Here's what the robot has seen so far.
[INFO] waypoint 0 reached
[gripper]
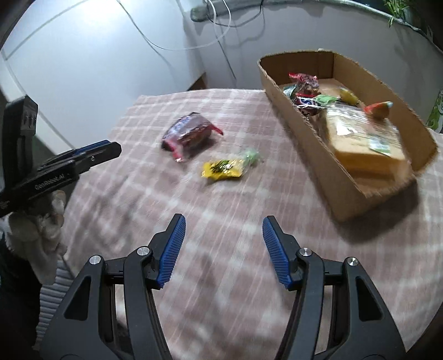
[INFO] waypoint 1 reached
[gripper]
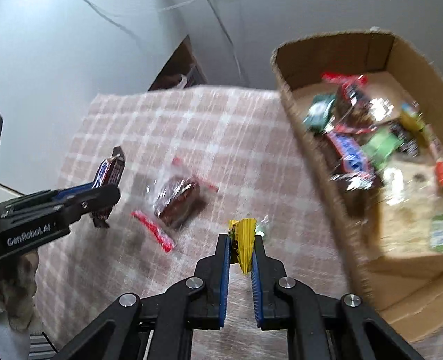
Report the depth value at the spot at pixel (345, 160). 0.123 meters.
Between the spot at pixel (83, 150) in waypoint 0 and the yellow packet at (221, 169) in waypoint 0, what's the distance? 0.176 meters.
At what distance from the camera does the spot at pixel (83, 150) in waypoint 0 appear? 0.159 meters.
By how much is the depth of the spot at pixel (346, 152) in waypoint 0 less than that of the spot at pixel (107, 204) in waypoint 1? 0.038 meters.
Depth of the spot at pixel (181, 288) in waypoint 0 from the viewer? 0.136 meters.
